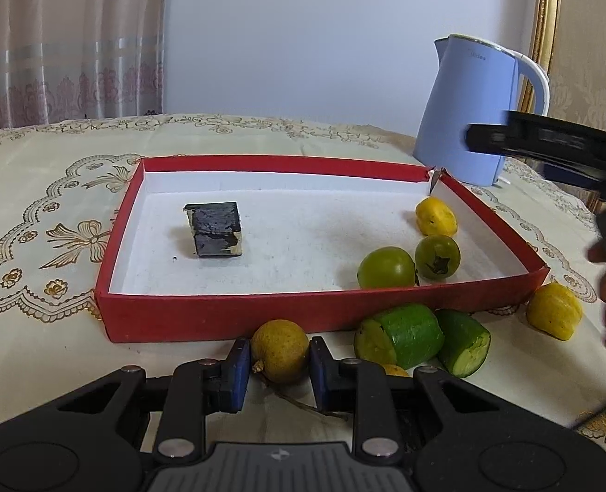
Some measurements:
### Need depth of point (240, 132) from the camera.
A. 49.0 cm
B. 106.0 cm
A

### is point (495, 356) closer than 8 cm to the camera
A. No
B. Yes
A

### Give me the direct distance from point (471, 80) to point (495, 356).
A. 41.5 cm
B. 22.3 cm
A

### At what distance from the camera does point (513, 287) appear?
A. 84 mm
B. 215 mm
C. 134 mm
B

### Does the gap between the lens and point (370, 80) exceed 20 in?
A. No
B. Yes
B

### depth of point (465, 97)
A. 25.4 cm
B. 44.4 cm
B

